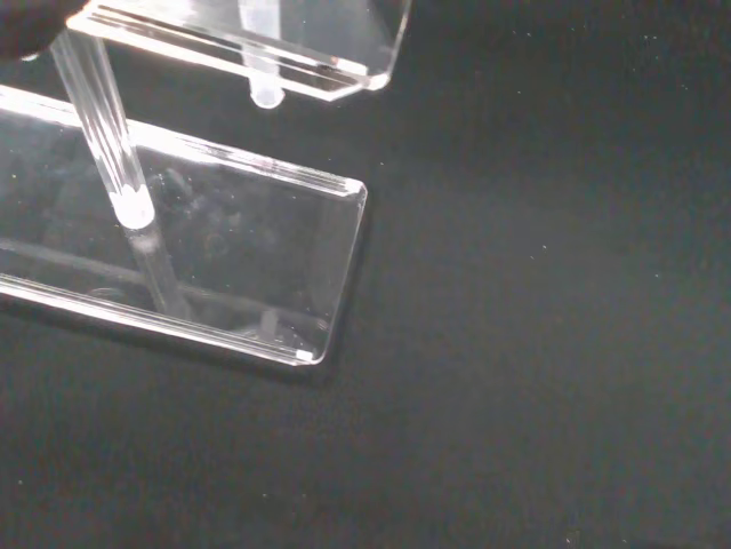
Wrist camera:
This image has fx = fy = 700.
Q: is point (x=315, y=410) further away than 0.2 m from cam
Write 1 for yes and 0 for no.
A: 1
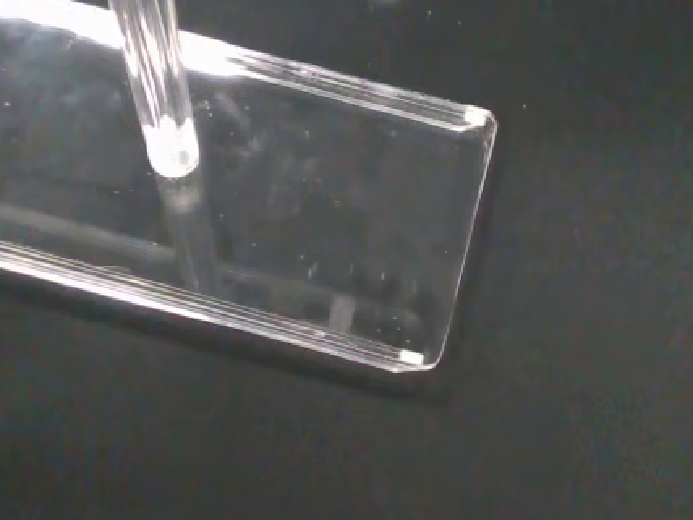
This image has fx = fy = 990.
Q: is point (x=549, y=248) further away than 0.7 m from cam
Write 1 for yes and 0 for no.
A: 0
